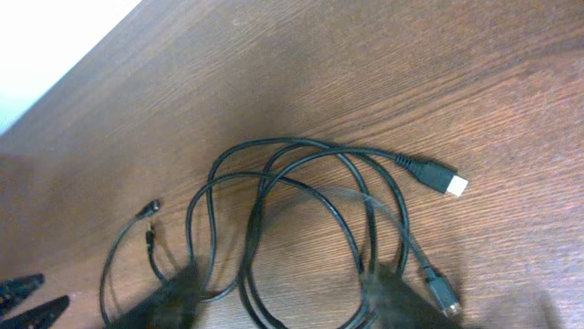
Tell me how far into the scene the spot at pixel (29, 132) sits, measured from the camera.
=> Approximately 27.3 inches
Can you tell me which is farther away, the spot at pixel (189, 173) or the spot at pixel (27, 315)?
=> The spot at pixel (189, 173)
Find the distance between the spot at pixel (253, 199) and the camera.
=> Approximately 12.6 inches
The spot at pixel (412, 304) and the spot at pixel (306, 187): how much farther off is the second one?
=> Approximately 8.7 inches
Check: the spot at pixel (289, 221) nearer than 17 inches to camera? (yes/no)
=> Yes
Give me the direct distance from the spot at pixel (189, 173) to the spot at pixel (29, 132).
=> Approximately 23.1 inches
